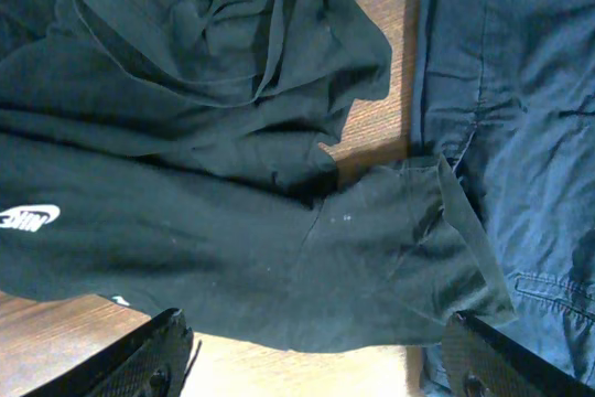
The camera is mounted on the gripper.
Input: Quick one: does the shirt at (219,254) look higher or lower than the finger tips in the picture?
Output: Higher
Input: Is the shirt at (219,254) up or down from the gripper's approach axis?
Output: down
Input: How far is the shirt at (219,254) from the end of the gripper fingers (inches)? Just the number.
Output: 8.6
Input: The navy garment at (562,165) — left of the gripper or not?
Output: No
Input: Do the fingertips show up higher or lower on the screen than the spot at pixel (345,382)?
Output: Higher
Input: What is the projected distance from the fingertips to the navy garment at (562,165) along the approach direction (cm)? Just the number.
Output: 17.6
